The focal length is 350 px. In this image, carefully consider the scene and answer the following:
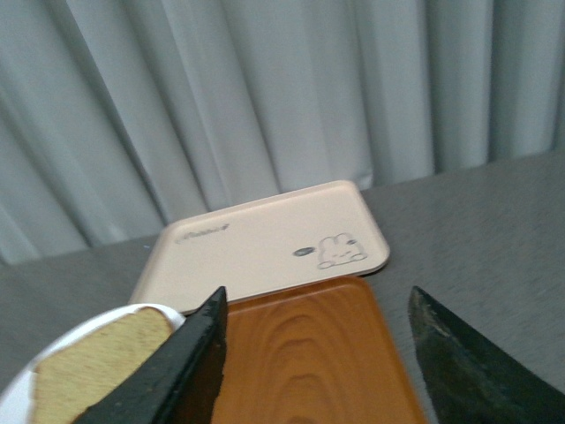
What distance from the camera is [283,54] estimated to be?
1.799 feet

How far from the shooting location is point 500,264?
16.47 inches

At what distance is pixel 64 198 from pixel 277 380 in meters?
0.583

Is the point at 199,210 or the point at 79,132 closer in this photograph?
the point at 79,132

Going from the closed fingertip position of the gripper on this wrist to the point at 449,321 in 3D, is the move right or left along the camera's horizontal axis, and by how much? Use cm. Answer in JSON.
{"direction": "right", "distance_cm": 3.1}

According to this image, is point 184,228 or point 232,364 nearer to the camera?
point 232,364

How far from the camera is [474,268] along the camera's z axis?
16.73 inches

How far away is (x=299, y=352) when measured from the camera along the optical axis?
15.02 inches

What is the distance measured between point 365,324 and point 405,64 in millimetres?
411

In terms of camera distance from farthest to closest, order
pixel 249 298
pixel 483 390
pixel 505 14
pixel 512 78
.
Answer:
pixel 512 78
pixel 505 14
pixel 249 298
pixel 483 390

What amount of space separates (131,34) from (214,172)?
254 millimetres

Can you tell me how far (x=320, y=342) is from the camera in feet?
1.265

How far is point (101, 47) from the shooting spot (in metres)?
0.514

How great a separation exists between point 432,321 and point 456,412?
0.020 metres

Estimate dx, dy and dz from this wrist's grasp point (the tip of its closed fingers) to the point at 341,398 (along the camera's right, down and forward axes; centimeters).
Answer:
(4.6, 14.8, 22.6)

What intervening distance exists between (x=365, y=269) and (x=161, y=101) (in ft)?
1.397

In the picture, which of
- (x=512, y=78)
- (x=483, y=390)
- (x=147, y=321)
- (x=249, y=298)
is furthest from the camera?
(x=512, y=78)

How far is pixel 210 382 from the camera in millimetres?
83

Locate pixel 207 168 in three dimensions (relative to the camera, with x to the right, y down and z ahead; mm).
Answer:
(-140, -89, 654)

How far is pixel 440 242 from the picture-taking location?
0.480 meters

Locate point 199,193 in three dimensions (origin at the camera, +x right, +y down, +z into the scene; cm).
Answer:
(-16.1, -4.5, 68.1)

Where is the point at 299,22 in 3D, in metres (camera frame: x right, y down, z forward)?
(0.025, -0.290, 0.524)

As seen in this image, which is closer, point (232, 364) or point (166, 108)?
point (232, 364)

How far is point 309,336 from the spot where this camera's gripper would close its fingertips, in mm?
318

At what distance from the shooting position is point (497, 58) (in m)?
0.574

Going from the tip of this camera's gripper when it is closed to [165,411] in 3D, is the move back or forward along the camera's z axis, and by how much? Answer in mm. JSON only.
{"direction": "back", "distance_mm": 41}

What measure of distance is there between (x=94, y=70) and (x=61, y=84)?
0.057 meters
